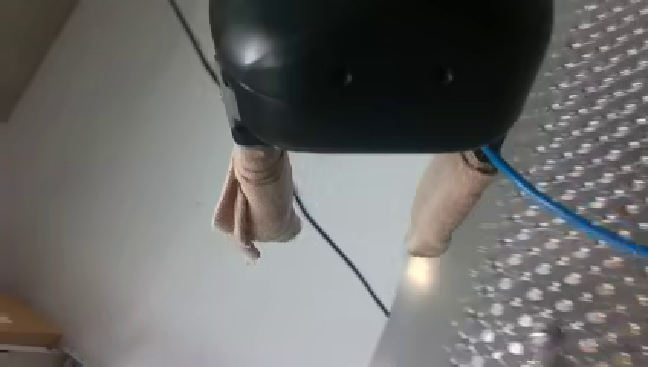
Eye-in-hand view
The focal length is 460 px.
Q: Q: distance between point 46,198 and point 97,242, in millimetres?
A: 358 mm
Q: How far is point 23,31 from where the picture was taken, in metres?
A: 1.947 m
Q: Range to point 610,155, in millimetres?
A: 347 mm
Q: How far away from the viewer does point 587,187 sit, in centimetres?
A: 34.5 cm
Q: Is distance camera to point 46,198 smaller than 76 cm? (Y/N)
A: N
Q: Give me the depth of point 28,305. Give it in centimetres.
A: 148.3 cm
